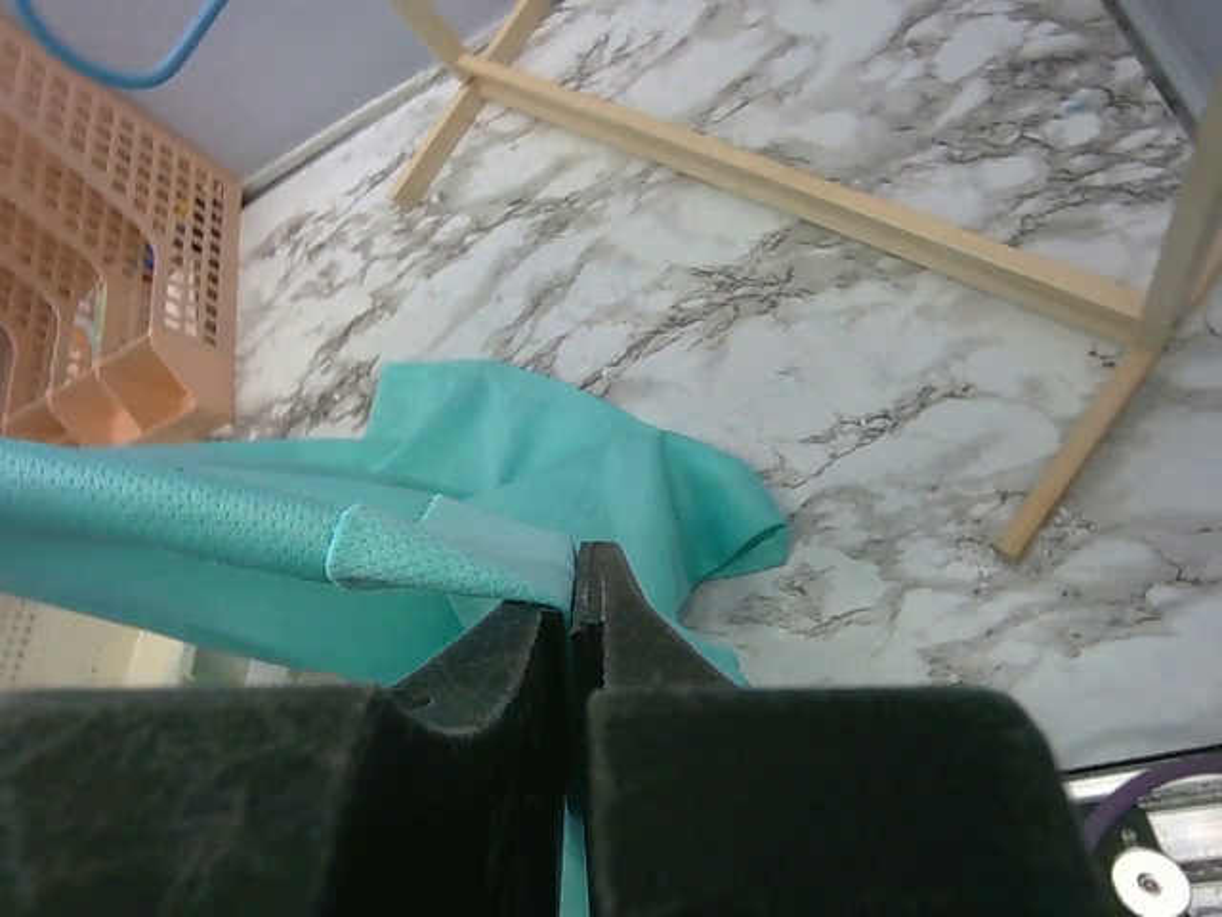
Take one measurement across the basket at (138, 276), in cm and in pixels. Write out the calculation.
Real size: about 34.9 cm
Opposite edges: (120, 100), (120, 442)
Apparent size = 442 - 100 = 342 px
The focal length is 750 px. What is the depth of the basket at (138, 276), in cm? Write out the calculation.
Depth = focal length * real size / apparent size = 750 * 34.9 / 342 = 76.5 cm
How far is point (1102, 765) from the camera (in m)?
0.357
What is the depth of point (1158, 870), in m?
0.333
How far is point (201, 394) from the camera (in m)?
0.726
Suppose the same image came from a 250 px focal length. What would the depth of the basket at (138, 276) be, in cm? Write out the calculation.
Depth = focal length * real size / apparent size = 250 * 34.9 / 342 = 25.5 cm
